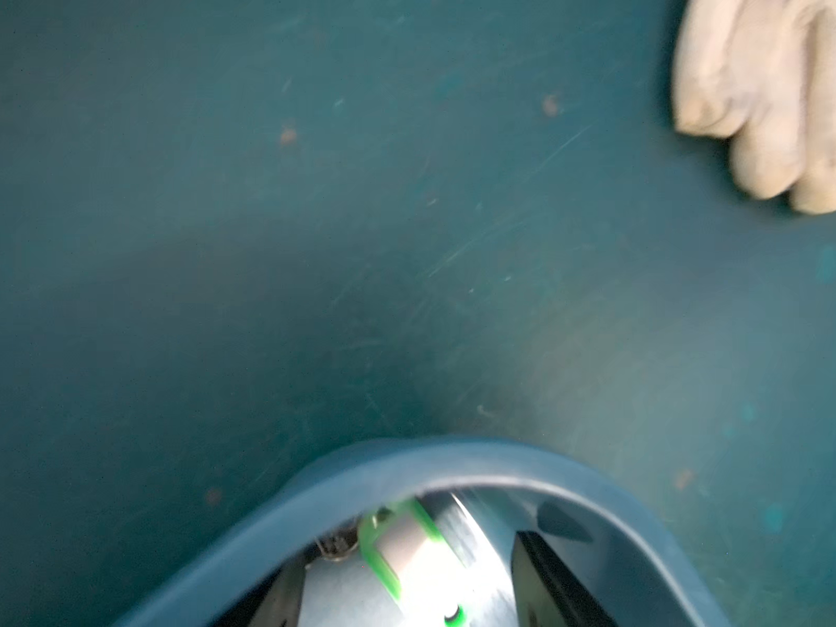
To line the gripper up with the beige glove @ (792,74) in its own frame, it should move 0.151 m to the right and 0.110 m up.
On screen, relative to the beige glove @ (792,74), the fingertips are lower.
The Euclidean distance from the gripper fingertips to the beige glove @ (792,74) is 0.214 m.
